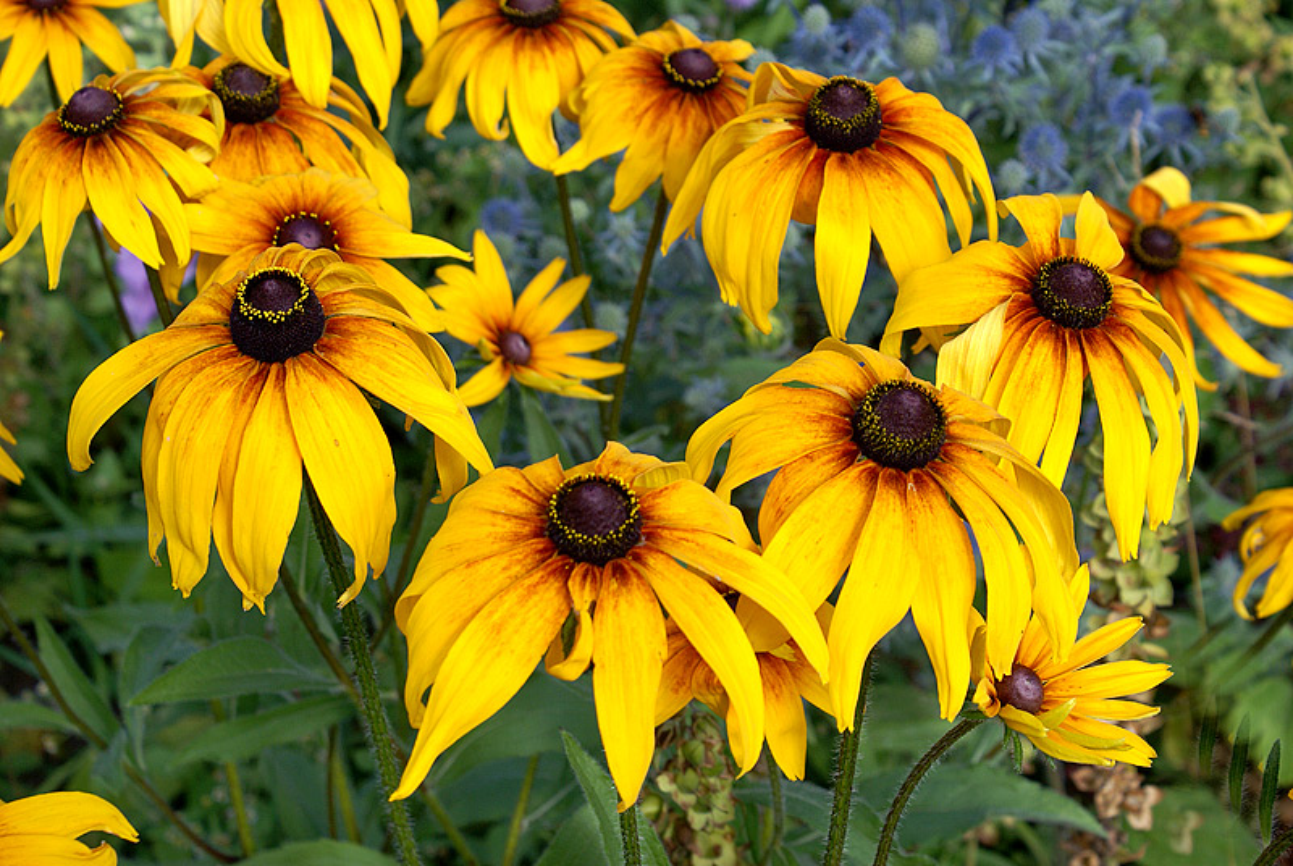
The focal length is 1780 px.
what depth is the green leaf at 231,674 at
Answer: 53.4 centimetres.
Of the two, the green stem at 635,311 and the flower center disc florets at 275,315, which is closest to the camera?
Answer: The flower center disc florets.
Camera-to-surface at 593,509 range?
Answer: 38.3 centimetres.
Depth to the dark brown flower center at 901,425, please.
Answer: 39.4 centimetres.
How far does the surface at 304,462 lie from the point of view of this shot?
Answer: 39.7 centimetres.
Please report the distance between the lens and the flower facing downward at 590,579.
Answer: 38.2 centimetres.
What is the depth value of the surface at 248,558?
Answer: 39.5 centimetres.
